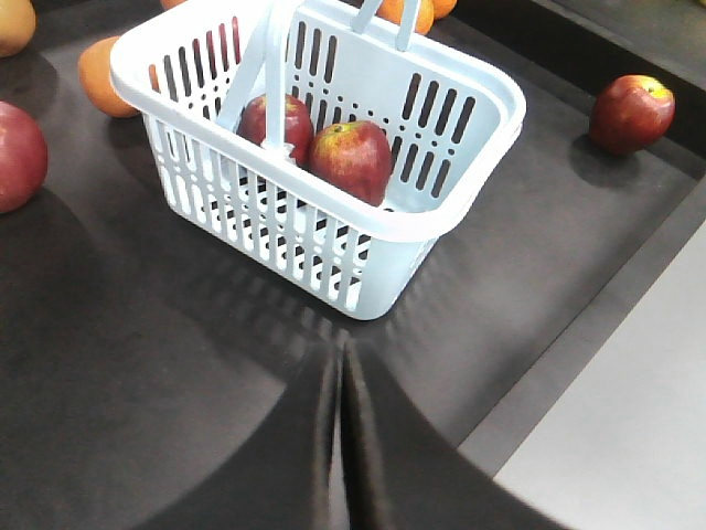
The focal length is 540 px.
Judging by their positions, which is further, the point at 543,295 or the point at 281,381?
the point at 543,295

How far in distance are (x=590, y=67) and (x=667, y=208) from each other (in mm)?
218

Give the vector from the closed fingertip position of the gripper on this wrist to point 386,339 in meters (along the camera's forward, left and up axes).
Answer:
(0.311, -0.036, -0.046)

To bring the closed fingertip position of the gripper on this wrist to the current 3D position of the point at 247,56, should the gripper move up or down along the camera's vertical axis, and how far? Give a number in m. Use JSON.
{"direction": "up", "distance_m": 0.131}

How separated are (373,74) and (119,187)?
0.818ft

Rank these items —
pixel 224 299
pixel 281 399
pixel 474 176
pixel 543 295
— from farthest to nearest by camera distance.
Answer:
pixel 543 295 → pixel 224 299 → pixel 474 176 → pixel 281 399

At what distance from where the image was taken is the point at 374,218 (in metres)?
0.313

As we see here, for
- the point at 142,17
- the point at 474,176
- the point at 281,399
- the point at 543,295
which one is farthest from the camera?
the point at 142,17

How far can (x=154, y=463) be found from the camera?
35.1 cm

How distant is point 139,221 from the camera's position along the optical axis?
1.565ft

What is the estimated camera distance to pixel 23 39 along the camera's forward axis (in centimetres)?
58.5

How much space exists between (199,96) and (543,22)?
0.471 meters

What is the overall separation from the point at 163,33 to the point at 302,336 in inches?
9.82

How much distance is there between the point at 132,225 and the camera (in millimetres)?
473

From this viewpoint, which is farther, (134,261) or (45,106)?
(45,106)

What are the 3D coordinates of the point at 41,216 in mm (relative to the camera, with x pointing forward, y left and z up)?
(467, 254, 22)

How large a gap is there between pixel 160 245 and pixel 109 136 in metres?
0.154

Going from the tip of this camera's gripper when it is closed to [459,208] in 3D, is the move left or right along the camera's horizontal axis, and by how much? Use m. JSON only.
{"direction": "right", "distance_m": 0.071}

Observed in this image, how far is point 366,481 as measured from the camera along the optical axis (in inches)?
2.87

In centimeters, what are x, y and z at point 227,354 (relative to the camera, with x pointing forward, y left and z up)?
(40.5, 8.4, -8.3)

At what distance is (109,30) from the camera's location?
0.665 m

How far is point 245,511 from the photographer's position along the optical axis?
0.058m

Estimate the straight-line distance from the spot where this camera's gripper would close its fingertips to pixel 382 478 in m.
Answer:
0.053

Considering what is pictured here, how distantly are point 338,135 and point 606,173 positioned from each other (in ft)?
1.058

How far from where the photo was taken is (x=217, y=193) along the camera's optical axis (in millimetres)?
397

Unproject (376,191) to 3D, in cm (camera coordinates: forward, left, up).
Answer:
(47.7, -3.1, 4.5)

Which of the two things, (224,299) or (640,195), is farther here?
(640,195)
